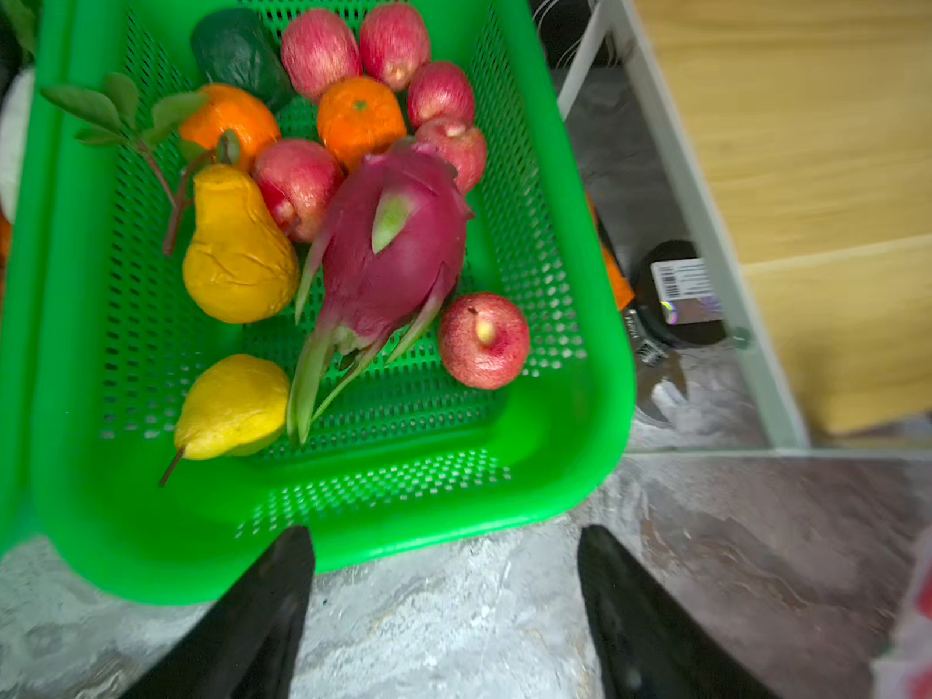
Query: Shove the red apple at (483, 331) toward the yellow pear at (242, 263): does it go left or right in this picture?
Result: left
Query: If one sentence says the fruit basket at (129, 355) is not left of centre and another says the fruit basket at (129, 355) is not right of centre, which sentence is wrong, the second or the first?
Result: the first
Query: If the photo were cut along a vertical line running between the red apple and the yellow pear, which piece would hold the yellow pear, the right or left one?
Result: left
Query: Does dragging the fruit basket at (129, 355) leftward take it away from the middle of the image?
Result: yes
